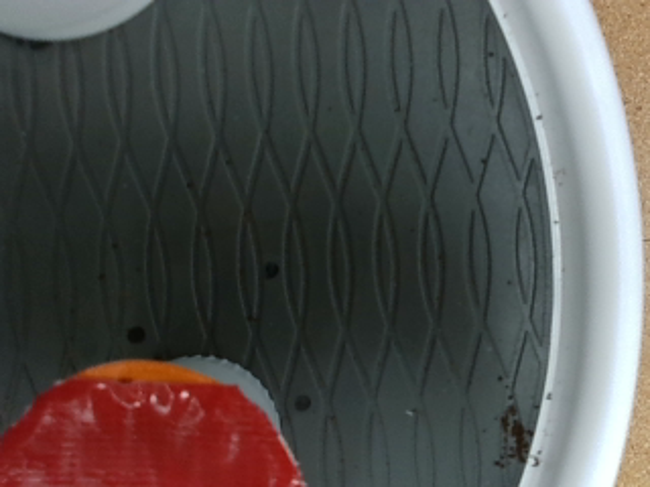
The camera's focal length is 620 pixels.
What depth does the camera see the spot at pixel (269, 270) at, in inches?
5.3
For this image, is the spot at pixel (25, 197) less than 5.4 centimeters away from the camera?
no
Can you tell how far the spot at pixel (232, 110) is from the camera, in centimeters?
13.2
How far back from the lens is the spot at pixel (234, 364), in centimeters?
13.3
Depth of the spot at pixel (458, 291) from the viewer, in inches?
5.3
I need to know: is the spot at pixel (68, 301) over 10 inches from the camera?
no
